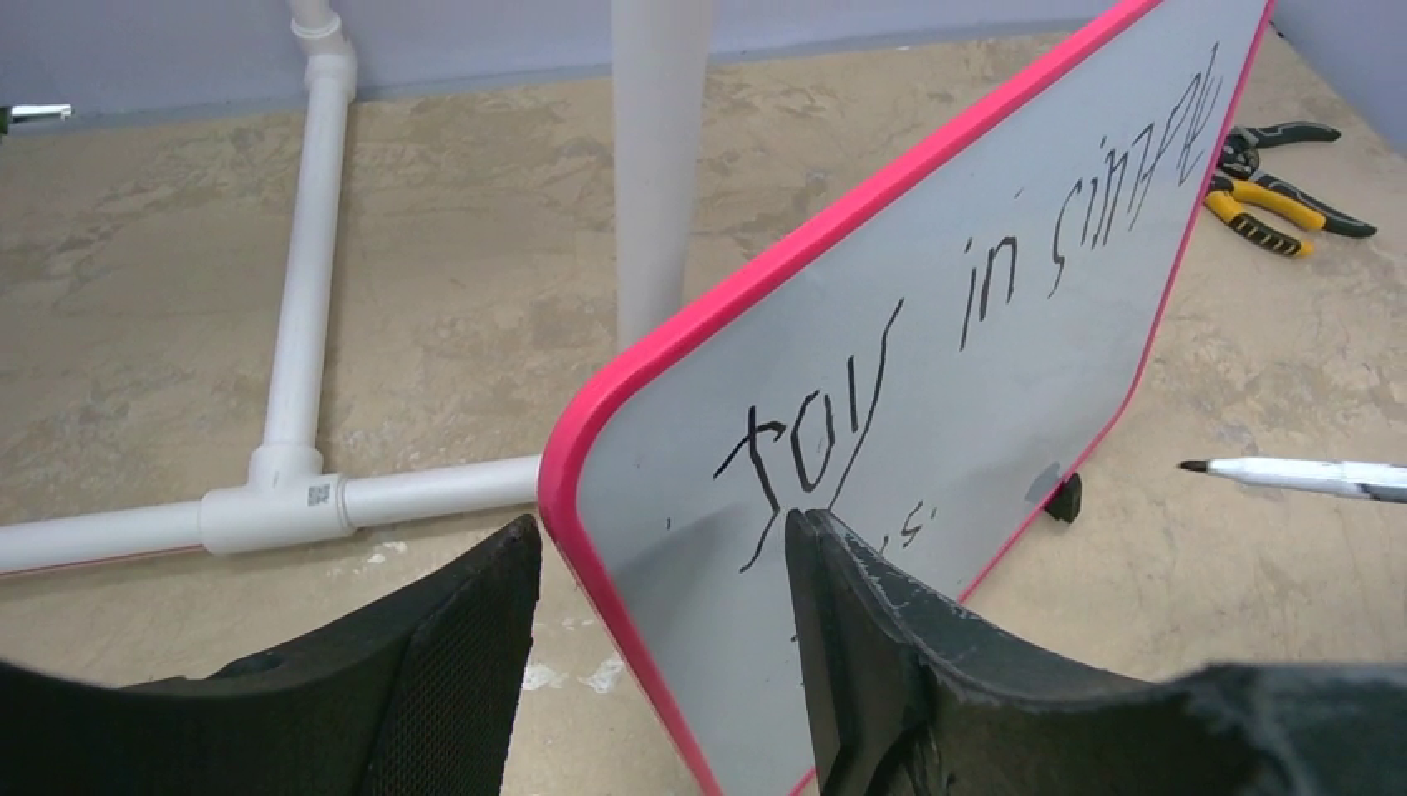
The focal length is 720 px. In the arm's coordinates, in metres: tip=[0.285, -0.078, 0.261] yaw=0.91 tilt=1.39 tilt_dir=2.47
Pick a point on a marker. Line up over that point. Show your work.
Marker: at (1351, 480)
Where the gripper would land: (673, 547)
Error right in the picture ≈ 0.180 m
Error up in the picture ≈ 0.025 m
Picture right, in the arm's axes = (cos(yaw), sin(yaw)) = (cos(0.91), sin(0.91)) = (0.614, 0.790)
Picture up, in the arm's axes = (-sin(yaw), cos(yaw)) = (-0.790, 0.614)
Move = error right × picture right + error up × picture up = 0.180 × (0.614, 0.790) + 0.025 × (-0.790, 0.614) = (0.091, 0.158) m
New position = tip + move = (0.285, -0.078) + (0.091, 0.158) = (0.376, 0.080) m
Distance to move = √(0.091² + 0.158²) = 0.182 m
Lined up to begin with (within 0.02 m)? 0.182 ≥ 0.02, so no
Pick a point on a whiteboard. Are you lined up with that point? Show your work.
Whiteboard: at (891, 380)
Where the gripper would land: (673, 547)
Error right in the picture ≈ 0.062 m
Error up in the picture ≈ 0.056 m
Picture right, in the arm's axes = (cos(yaw), sin(yaw)) = (cos(0.91), sin(0.91)) = (0.614, 0.790)
Picture up, in the arm's axes = (-sin(yaw), cos(yaw)) = (-0.790, 0.614)
Move = error right × picture right + error up × picture up = 0.062 × (0.614, 0.790) + 0.056 × (-0.790, 0.614) = (-0.006, 0.083) m
New position = tip + move = (0.285, -0.078) + (-0.006, 0.083) = (0.279, 0.005) m
Distance to move = √((-0.006)² + 0.083²) = 0.083 m
Lined up (within 0.02 m)? 0.083 ≥ 0.02, so no
